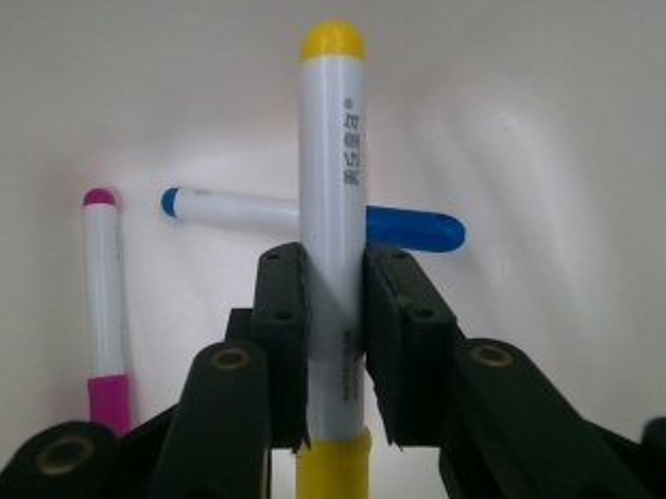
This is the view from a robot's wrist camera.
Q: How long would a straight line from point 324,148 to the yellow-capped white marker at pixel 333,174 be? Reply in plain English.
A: Straight-line distance, point 324,148 to the yellow-capped white marker at pixel 333,174: 0.5 centimetres.
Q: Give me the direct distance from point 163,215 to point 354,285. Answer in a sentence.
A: Point 163,215 and point 354,285 sit about 15.1 centimetres from each other.
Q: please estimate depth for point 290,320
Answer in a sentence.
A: The distance from the camera to point 290,320 comes out to 7.2 centimetres.
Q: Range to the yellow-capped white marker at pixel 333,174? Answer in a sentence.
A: Looking through the camera, the yellow-capped white marker at pixel 333,174 is about 9.3 centimetres away.
